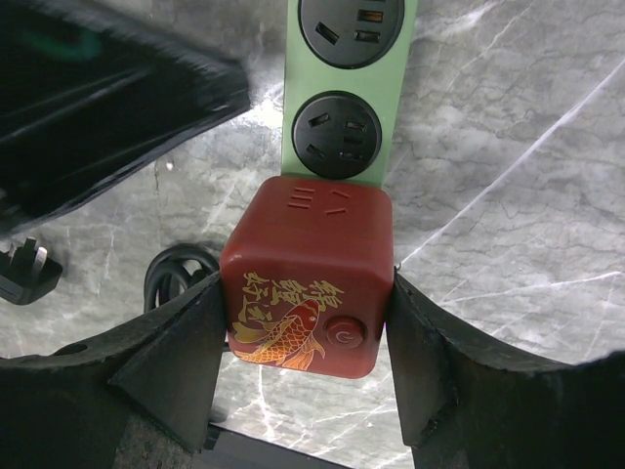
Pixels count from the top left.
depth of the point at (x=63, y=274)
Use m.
0.283 meters
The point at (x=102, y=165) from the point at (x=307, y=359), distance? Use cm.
9.2 centimeters
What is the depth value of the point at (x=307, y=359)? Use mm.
138 millimeters
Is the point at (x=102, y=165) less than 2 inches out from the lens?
nope
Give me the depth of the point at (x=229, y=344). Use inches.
5.6 inches
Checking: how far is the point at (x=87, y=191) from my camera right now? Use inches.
4.4 inches
